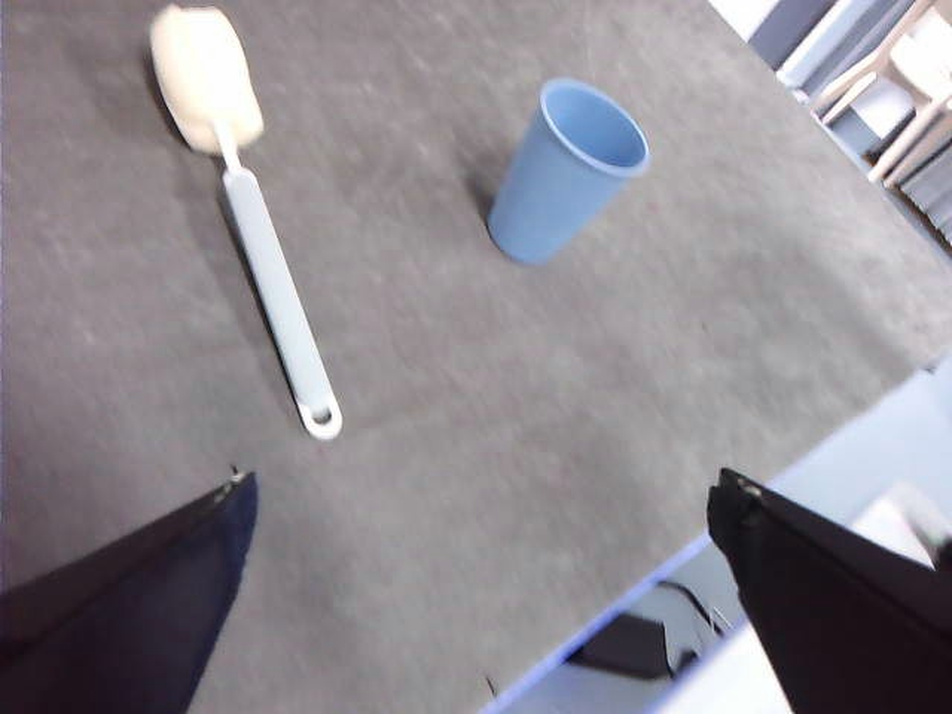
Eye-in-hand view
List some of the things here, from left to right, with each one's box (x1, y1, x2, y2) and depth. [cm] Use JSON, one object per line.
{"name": "sponge brush", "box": [150, 4, 263, 155], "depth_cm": 40.2}
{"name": "blue plastic cup", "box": [488, 79, 649, 265], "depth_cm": 49.9}

